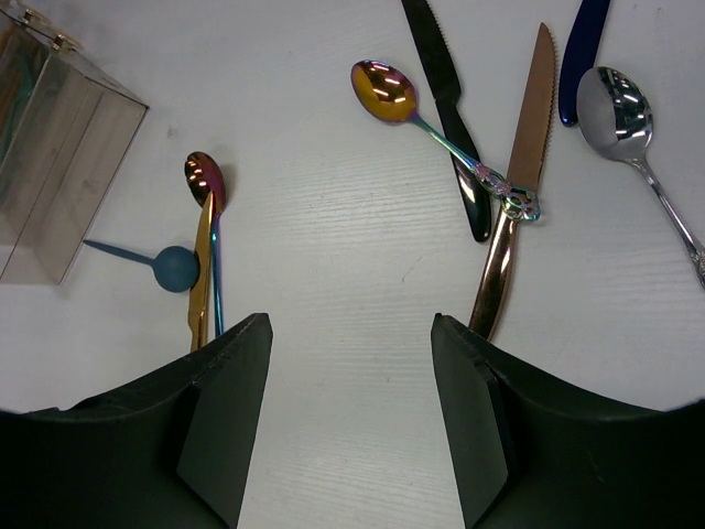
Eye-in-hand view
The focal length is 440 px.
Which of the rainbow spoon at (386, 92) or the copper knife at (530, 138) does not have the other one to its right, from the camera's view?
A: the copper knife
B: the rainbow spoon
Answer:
A
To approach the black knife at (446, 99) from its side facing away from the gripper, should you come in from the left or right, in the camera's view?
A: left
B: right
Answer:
B
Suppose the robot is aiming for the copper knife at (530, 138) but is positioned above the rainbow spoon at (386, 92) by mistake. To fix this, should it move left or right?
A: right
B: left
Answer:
A
